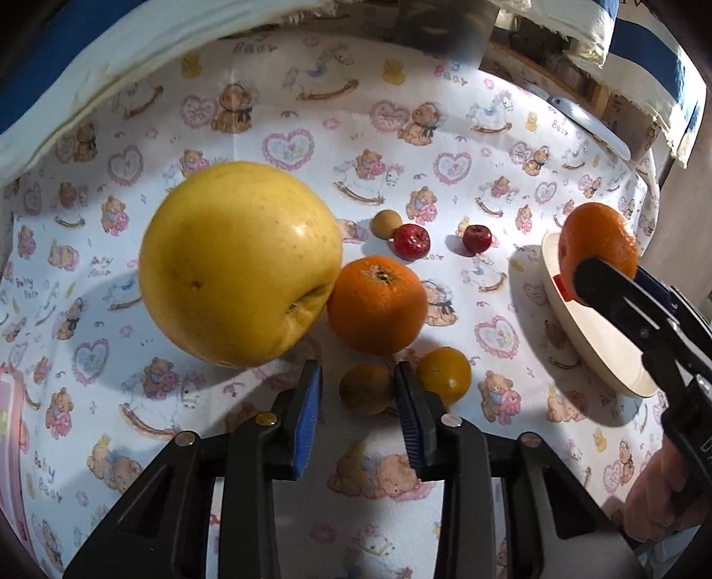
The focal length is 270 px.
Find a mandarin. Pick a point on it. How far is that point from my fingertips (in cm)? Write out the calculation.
Where the fingertips would meet: at (354, 368), depth ≈ 13.1 cm
Mandarin: at (377, 306), depth ≈ 11.7 cm
Ahead = object depth − fingertip depth = 11.7 − 13.1 = -1.4 cm
Right of the fingertips ≈ 1.0 cm
Down from the fingertips ≈ -3.1 cm
Distance = √(ahead² + right² + down²) = √((-1.4)² + 1.0² + (-3.1)²) = 3.5 cm
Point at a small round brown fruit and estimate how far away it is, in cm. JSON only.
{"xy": [367, 385], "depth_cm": 10.8}
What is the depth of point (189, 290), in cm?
7.2
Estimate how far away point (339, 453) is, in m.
0.106
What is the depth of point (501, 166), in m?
0.200
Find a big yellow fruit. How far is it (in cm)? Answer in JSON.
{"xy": [240, 256], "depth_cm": 7.4}
